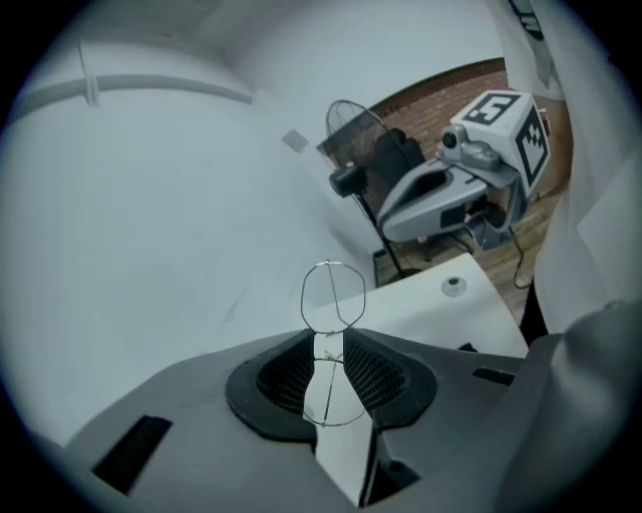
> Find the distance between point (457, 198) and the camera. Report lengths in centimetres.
About 10.0 centimetres.
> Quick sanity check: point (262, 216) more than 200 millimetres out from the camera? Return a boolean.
true
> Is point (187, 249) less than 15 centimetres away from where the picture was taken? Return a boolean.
false
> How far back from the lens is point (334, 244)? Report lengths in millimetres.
It's 1066 millimetres away.
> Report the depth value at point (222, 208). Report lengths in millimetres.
Roughly 449 millimetres.
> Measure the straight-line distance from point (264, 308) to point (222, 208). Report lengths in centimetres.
approx 36.3 centimetres
